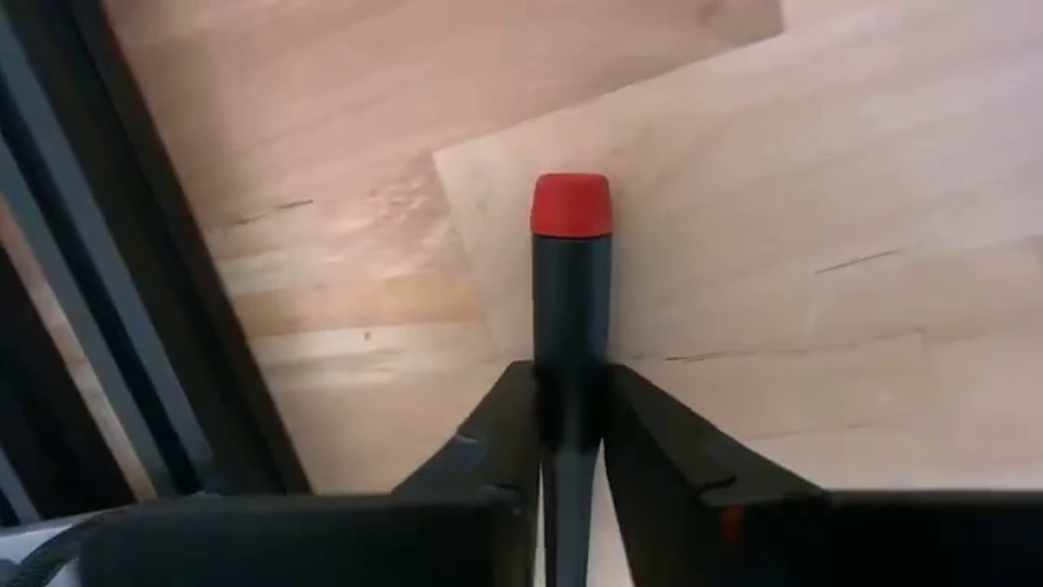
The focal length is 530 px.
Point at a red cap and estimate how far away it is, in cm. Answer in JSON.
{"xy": [574, 201], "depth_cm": 8.5}
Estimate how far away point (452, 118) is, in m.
0.089
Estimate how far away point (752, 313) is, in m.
0.090
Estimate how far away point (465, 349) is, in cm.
10.1
